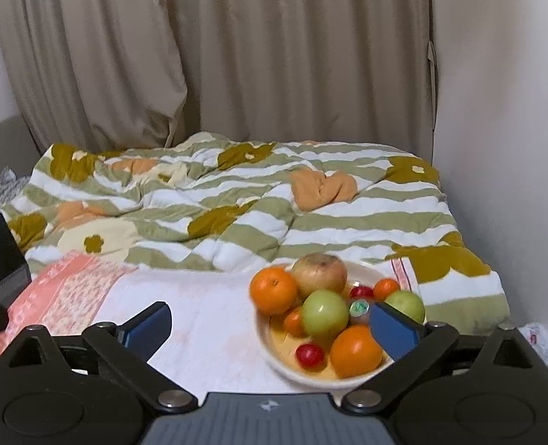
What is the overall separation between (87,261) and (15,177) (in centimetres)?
122.6

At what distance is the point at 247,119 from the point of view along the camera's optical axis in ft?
4.970

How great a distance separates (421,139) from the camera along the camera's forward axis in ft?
4.347

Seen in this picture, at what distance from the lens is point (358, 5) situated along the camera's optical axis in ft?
3.675

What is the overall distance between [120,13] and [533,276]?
5.838ft

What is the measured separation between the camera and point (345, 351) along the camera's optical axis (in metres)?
0.312

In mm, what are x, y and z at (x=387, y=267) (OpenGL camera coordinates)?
(181, -72, -488)

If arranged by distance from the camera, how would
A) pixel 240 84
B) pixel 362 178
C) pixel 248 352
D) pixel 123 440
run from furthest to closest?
pixel 240 84
pixel 362 178
pixel 248 352
pixel 123 440

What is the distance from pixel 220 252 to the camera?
760 mm

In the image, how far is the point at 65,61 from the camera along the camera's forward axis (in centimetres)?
123.1

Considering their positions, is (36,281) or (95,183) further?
(95,183)

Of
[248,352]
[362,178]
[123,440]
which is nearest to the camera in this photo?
[123,440]

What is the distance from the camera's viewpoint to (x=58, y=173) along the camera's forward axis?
110.4 centimetres

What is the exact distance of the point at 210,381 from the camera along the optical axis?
341 mm

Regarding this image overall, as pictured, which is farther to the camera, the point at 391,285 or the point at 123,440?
the point at 391,285

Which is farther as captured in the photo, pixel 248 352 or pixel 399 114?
pixel 399 114

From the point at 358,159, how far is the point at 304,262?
0.885 m

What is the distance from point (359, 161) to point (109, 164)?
982mm

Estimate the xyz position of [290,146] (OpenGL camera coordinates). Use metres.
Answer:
(0.069, 0.321, -1.335)

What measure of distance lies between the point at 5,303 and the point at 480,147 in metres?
1.588

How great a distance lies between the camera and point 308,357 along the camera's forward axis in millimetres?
332

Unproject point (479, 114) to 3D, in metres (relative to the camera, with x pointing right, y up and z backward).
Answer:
(0.676, 0.359, -0.863)

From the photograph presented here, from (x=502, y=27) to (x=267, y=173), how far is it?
94.3cm
